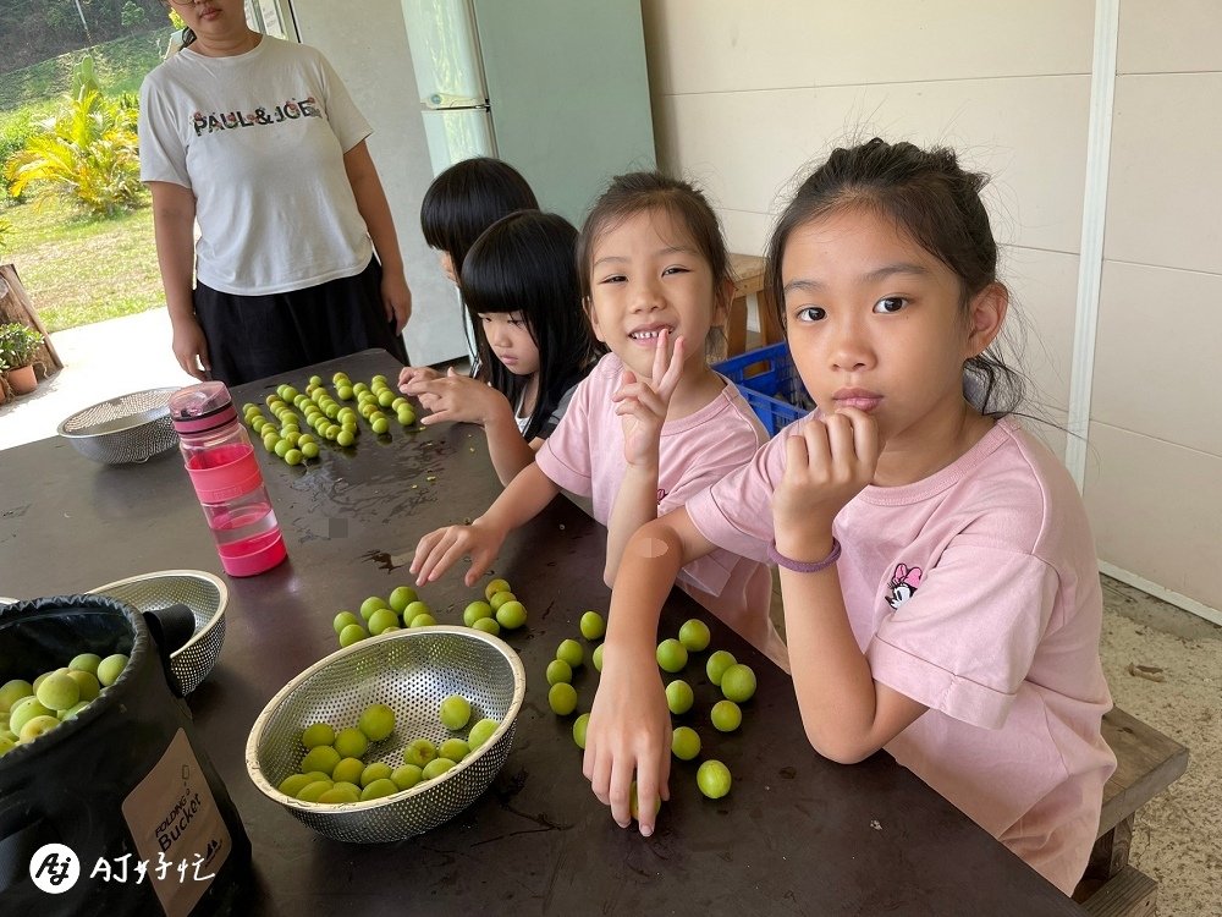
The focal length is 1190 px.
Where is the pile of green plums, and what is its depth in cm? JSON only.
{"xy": [379, 778], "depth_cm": 86.2}
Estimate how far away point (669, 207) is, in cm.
126.7
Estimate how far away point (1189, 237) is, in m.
1.745
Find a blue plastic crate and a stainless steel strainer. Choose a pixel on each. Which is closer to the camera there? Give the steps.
Blue plastic crate: pixel (769, 385), depth ≈ 224.9 cm
Stainless steel strainer: pixel (417, 717), depth ≈ 96.9 cm
Comparison: 96.9 < 224.9
Closer to the camera: stainless steel strainer
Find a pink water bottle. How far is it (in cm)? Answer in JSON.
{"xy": [226, 479], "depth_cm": 122.5}
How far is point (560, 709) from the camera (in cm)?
94.6
